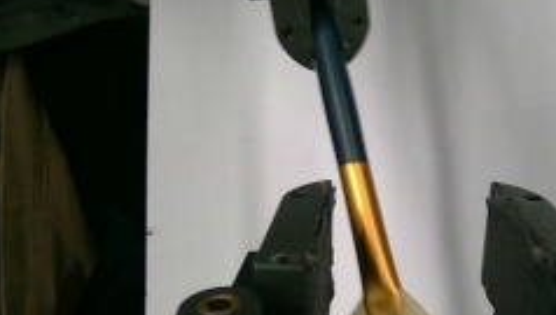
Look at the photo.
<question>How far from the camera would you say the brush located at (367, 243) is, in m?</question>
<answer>Close to 0.110 m.</answer>
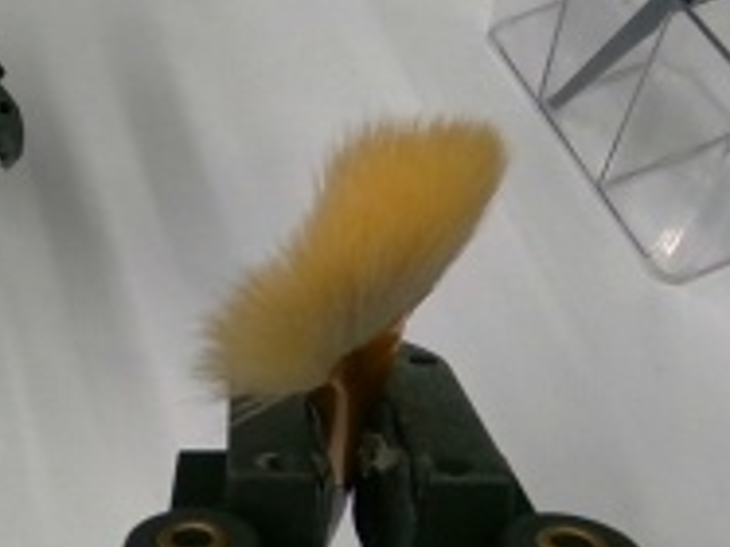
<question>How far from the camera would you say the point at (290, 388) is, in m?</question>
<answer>Close to 0.087 m.</answer>
